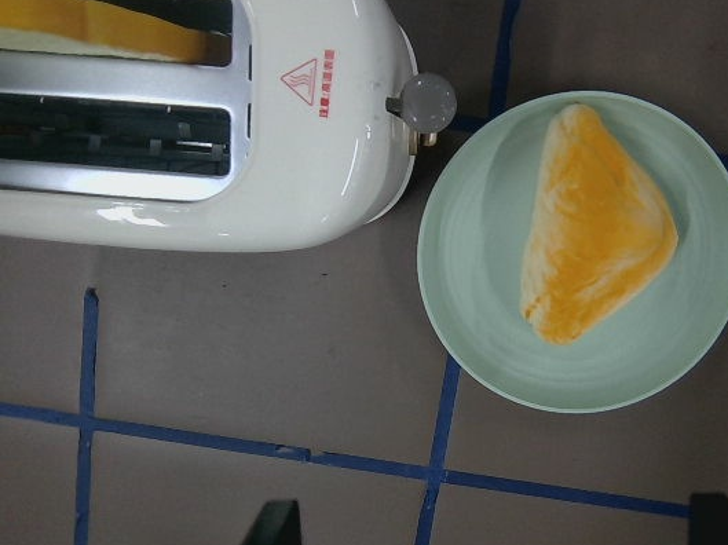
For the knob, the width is 2.4 centimeters.
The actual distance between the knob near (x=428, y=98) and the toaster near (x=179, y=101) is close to 9.8 centimeters.
